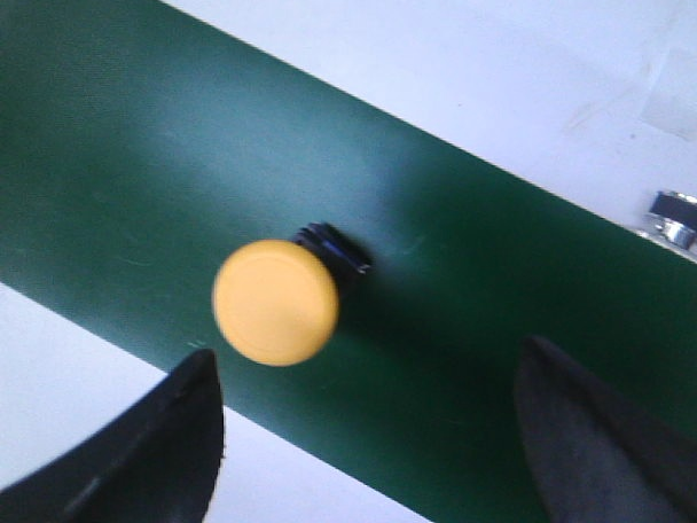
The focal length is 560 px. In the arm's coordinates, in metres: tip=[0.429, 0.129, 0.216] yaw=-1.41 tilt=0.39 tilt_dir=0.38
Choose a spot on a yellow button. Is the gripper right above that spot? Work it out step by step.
Yellow button: at (273, 296)
Spot straight below the gripper: (401, 315)
Gap right in the picture ≈ -0.033 m
Gap up in the picture ≈ 0.016 m
Picture right, in the arm's axes = (cos(yaw), sin(yaw)) = (cos(-1.41), sin(-1.41)) = (0.160, -0.987)
Picture up, in the arm's axes = (-sin(yaw), cos(yaw)) = (0.987, 0.160)
Move = gap right × picture right + gap up × picture up = -0.033 × (0.160, -0.987) + 0.016 × (0.987, 0.160) = (0.011, 0.035) m
Target = tip + move = (0.429, 0.129) + (0.011, 0.035) = (0.440, 0.164) m
Length of the move = √(0.011² + 0.035²) = 0.037 m
Lined up (within 0.02 m)? 0.037 ≥ 0.02, so no
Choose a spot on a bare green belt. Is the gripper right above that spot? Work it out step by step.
Bare green belt: at (164, 145)
Spot straight below the gripper: (401, 315)
Gap right in the picture ≈ -0.101 m
Gap up in the picture ≈ 0.076 m
Picture right, in the arm's axes = (cos(yaw), sin(yaw)) = (cos(-1.41), sin(-1.41)) = (0.160, -0.987)
Picture up, in the arm's axes = (-sin(yaw), cos(yaw)) = (0.987, 0.160)
Move = gap right × picture right + gap up × picture up = -0.101 × (0.160, -0.987) + 0.076 × (0.987, 0.160) = (0.059, 0.112) m
Target = tip + move = (0.429, 0.129) + (0.059, 0.112) = (0.488, 0.241) m
Length of the move = √(0.059² + 0.112²) = 0.127 m
Lined up (within 0.02 m)? 0.127 ≥ 0.02, so no
